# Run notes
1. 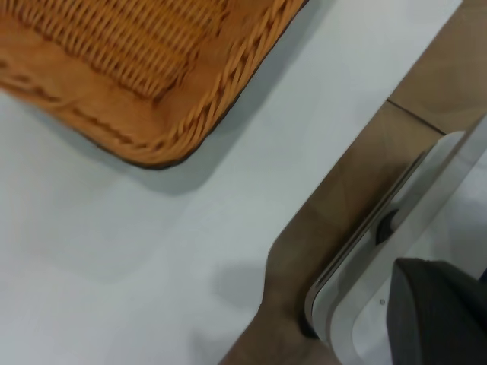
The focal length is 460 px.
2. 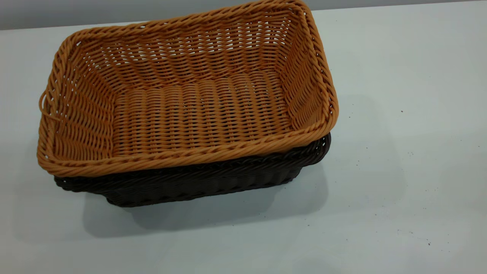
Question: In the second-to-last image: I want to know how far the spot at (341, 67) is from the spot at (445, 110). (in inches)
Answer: approximately 38.6 inches

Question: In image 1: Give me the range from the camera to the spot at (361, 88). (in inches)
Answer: approximately 14.8 inches

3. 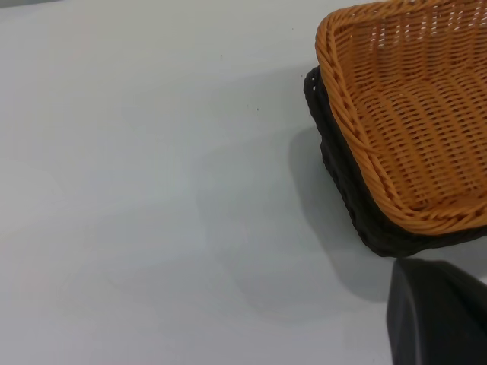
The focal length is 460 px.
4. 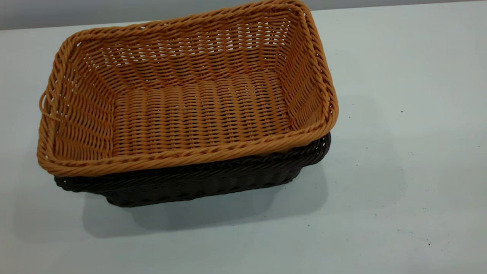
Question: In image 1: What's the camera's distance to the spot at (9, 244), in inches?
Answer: approximately 13.3 inches

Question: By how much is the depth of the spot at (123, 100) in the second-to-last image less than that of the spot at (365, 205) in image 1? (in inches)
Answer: 28.3 inches

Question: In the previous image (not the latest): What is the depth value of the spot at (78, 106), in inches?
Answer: approximately 17.7 inches

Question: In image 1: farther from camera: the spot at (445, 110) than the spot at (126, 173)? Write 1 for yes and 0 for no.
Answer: 1

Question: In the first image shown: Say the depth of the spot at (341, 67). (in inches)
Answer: approximately 14.8 inches

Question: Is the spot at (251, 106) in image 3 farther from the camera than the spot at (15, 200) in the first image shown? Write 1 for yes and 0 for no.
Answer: 1

